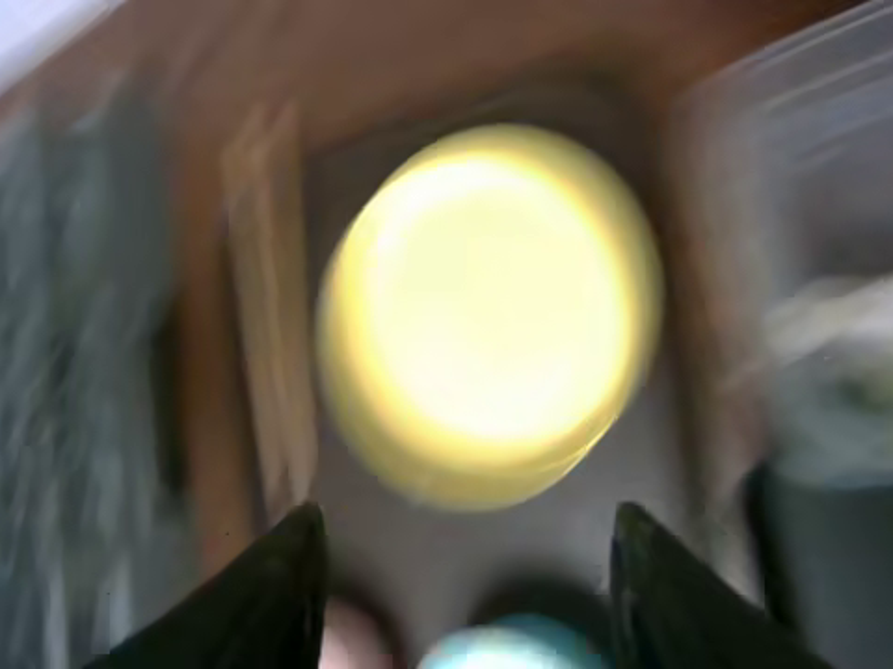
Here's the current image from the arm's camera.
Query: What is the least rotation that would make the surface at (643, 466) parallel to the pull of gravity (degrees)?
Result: 90
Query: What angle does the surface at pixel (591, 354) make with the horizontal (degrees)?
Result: 5
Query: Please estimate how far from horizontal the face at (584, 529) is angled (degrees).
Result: 0
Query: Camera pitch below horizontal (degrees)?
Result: 60
